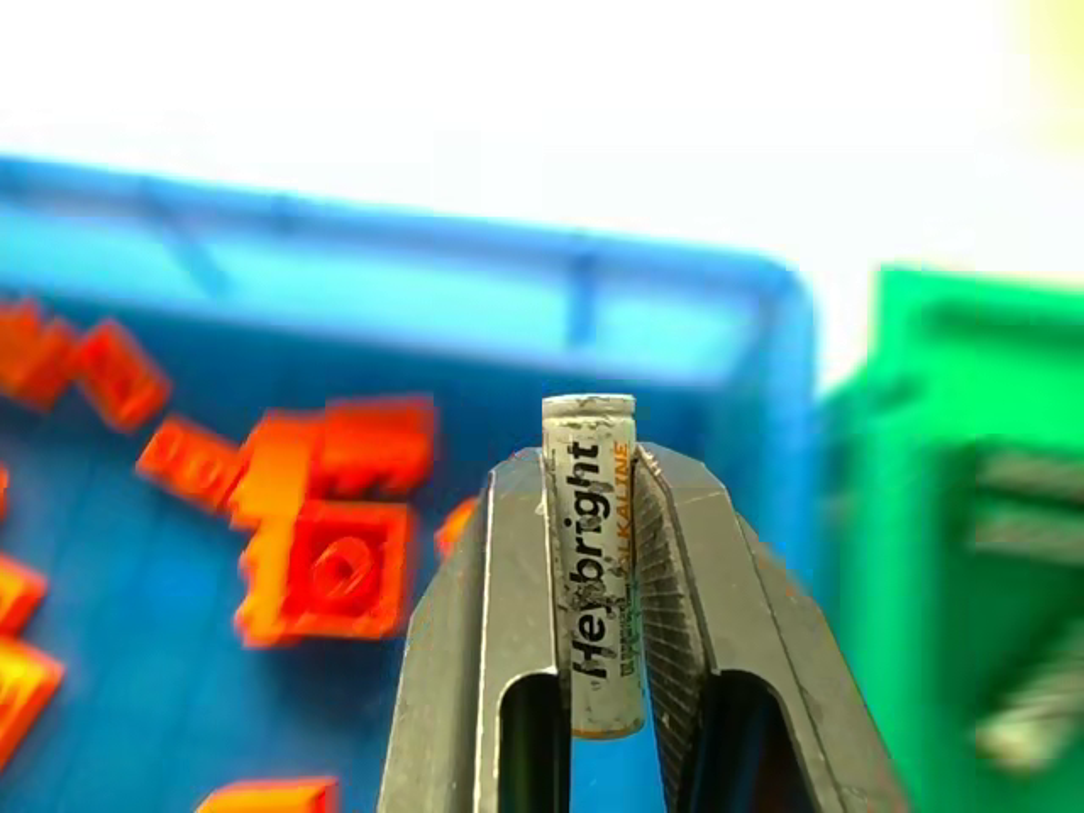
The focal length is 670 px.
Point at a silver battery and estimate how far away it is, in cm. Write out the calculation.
Location: (588, 431)
Edges: (587, 394), (599, 736)
Size in pixels = √((599 − 587)² + (736 − 394)²) = 342 px
True size ≈ 4.8 cm
Depth = focal length × true size ÷ size in pixels = 670 × 4.8 ÷ 342 = 9.4 cm
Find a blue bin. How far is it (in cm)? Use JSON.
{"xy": [273, 300], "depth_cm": 21.2}
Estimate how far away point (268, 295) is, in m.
0.210
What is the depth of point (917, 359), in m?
0.144
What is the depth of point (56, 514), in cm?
20.2
